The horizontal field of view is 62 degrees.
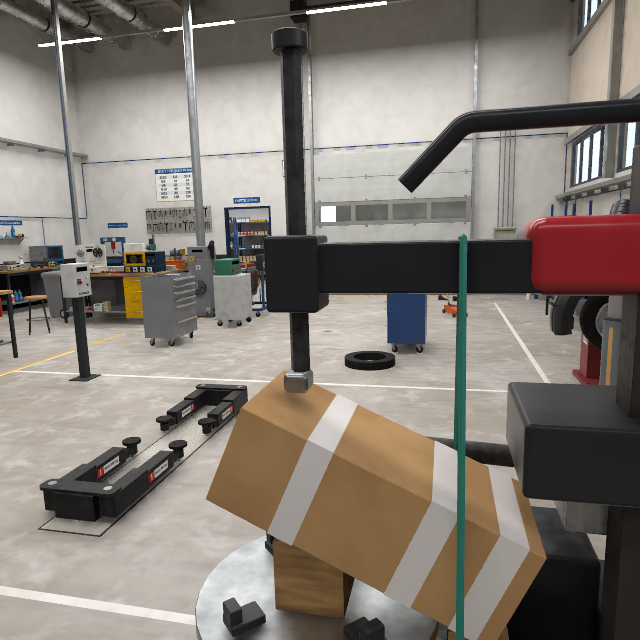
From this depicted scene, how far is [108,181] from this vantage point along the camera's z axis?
1365.8 cm

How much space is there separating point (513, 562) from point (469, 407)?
3.80 metres

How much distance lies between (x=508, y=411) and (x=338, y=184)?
38.180ft

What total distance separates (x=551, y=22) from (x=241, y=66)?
22.167ft

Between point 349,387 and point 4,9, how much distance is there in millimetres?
10922

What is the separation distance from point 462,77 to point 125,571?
11.65 meters

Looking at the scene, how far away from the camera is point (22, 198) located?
1184.5cm

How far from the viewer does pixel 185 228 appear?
13.33 m

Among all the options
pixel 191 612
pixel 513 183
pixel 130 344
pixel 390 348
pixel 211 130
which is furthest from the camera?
pixel 211 130

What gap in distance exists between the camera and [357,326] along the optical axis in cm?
844.3

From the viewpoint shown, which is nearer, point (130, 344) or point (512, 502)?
point (512, 502)

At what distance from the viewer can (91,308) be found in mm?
9413

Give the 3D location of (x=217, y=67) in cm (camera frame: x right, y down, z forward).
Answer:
(-242.6, -597.5, 1252.1)

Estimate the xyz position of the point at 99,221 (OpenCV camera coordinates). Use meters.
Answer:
(-5.797, -2.590, 13.910)

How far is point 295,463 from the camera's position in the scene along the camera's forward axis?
3.027ft

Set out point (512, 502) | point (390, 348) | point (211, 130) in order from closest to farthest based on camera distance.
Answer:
point (512, 502), point (390, 348), point (211, 130)

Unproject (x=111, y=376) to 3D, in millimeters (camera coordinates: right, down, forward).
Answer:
(-2296, 622, 5827)

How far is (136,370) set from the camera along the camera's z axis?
605.8 centimetres

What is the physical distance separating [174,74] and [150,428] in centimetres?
1114.3

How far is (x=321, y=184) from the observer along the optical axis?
12317mm

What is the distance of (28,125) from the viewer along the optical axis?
39.333 feet

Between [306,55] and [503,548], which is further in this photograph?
[306,55]
